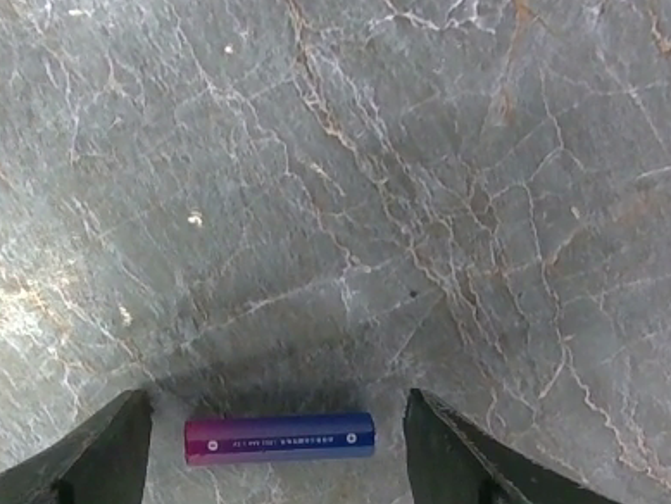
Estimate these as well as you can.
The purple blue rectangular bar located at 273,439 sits 15.0 cm from the camera.
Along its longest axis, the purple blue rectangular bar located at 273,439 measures 4.2 cm.
